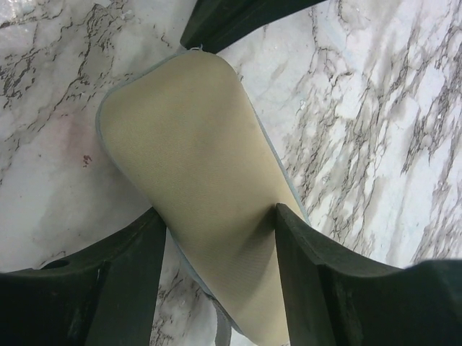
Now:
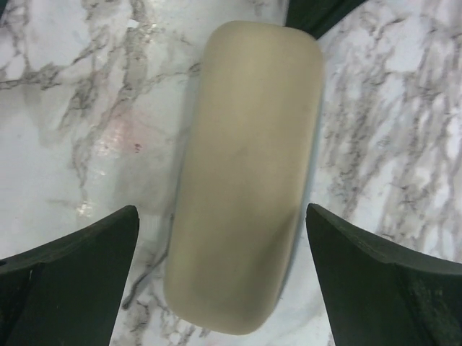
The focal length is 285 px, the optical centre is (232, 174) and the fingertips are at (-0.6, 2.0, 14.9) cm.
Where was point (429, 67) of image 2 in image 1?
[362, 118]
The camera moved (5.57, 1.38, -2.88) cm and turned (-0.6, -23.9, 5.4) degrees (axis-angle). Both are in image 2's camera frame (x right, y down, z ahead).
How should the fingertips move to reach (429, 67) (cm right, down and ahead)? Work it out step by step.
Match in image 1: (362, 118)
Lens distortion: small
Without the rotation = (362, 118) rotated by (0.6, 23.9, -5.4) degrees = (544, 70)
Shift in x = 544 - 429 = 115 px
Pixels from centre = 544 - 232 = 312 px
Depth = (focal length * move right - pixels from centre * move ahead) / shift = (285 * 5.57 - 312 * (-2.88)) / 115 = (1587.45 - (-898.56)) / 115 = 2486.01 / 115 = 21.6 cm
Right of the camera: about 15.1 cm
Down from the camera: about -8.3 cm
Offset = (right, down, depth) - fingertips = (15.1, -8.3, 21.6) - (-0.6, 2.0, 14.9) = (15.7, -10.3, 6.7) cm
Would closing now pinch that exact spot? no
